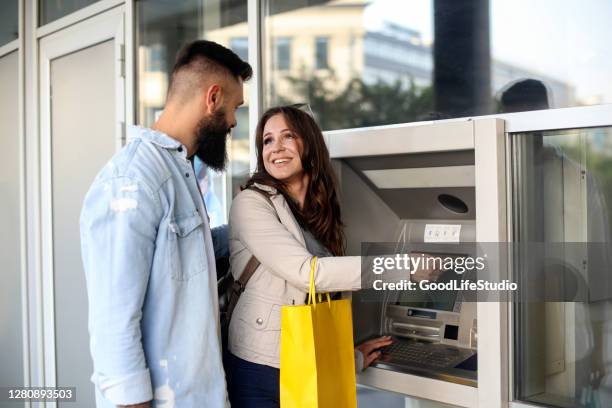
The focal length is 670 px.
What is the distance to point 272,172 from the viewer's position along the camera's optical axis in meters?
2.00

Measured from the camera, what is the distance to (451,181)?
2.08m

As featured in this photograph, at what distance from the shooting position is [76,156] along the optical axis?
4008 mm

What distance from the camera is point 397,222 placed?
7.91 feet

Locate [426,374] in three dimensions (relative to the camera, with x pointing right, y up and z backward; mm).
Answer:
(368, -521, -2049)

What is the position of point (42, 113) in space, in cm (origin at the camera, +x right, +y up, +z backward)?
(-169, 58, -430)

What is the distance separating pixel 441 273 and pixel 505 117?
0.50 metres

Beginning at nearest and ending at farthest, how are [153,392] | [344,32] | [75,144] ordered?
[153,392] < [344,32] < [75,144]

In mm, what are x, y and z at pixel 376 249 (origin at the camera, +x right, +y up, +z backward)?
(250, -161, -2379)

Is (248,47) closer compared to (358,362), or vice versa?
(358,362)

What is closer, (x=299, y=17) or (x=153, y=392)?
(x=153, y=392)

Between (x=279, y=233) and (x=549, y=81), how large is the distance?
100cm

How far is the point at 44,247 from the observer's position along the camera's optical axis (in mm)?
4309

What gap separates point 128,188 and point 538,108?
130cm

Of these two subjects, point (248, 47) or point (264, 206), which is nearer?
point (264, 206)

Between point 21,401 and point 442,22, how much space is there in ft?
12.9

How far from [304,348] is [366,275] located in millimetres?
265

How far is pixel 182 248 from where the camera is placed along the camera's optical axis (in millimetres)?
1745

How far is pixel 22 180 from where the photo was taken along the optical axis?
14.9ft

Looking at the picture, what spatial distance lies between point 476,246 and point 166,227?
88 cm

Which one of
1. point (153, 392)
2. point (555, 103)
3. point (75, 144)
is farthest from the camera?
point (75, 144)

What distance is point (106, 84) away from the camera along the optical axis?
149 inches

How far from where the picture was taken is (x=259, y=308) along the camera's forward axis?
186cm
